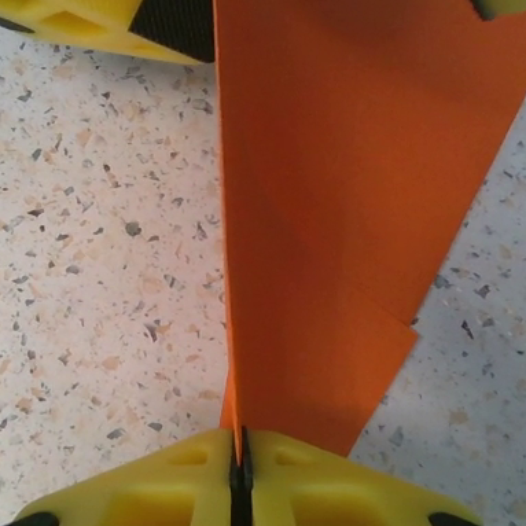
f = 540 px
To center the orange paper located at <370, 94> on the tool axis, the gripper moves 1.3 inches to the right and 2.0 inches up.
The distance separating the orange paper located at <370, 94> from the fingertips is 3.6 inches.
